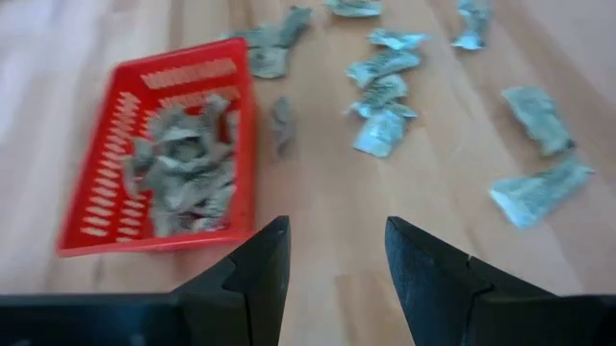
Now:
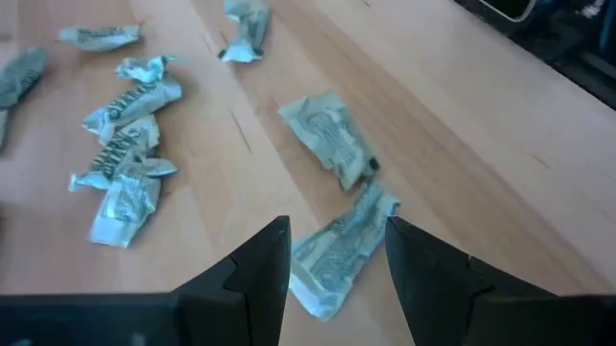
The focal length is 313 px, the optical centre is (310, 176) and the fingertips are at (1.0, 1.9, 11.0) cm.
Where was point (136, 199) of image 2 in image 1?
[393, 128]
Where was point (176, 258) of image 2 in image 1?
[416, 171]
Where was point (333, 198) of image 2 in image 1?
[533, 159]
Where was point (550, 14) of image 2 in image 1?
out of view
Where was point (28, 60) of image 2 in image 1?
[301, 15]
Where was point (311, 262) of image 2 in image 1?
[520, 192]
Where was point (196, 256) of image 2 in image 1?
[430, 173]
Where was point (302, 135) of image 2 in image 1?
[520, 113]
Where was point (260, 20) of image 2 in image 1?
[485, 18]
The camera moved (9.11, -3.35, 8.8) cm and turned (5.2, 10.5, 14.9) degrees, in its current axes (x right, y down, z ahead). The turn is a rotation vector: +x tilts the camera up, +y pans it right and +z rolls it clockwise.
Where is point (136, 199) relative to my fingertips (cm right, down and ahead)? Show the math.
In image 1: (393, 128)
Lens distortion: small
With the camera's turn undone = (393, 128) rotated by (-5.2, -10.5, -14.9) degrees = (323, 146)
Shift in x = 323 − 136 = 187 px
Pixels from centre = 323 − 310 = 13 px
Depth = (focal length × move right − pixels from centre × move ahead) / shift = (313 × 9.11 − 13 × 8.8) / 187 = (2851.43 − 114.4) / 187 = 2737.03 / 187 = 14.6 cm
Right of the camera = (x − centre x) × depth / focal length = (136 − 310) × 14.6 / 313 = -8.1 cm
Down from the camera = (y − centre y) × depth / focal length = (199 − 176) × 14.6 / 313 = 1.1 cm
Offset = (right, down, depth) − fingertips = (-8.1, 1.1, 14.6) − (1.0, 1.9, 11.0) = (-9.1, -0.8, 3.6) cm
Between the fingers? no
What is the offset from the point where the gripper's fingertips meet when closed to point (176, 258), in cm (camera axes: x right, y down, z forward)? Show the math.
In image 1: (416, 171)
Lens distortion: small
With the camera's turn undone = (416, 171) rotated by (-5.2, -10.5, -14.9) degrees = (355, 180)
Shift in x = 355 − 176 = 179 px
Pixels from centre = 355 − 310 = 45 px
Depth = (focal length × move right − pixels from centre × move ahead) / shift = (313 × 9.11 − 45 × 8.8) / 179 = (2851.43 − 396) / 179 = 2455.43 / 179 = 13.7 cm
Right of the camera = (x − centre x) × depth / focal length = (176 − 310) × 13.7 / 313 = -5.9 cm
Down from the camera = (y − centre y) × depth / focal length = (258 − 176) × 13.7 / 313 = 3.6 cm
Offset = (right, down, depth) − fingertips = (-5.9, 3.6, 13.7) − (1.0, 1.9, 11.0) = (-6.9, 1.7, 2.7) cm
Between the fingers? no
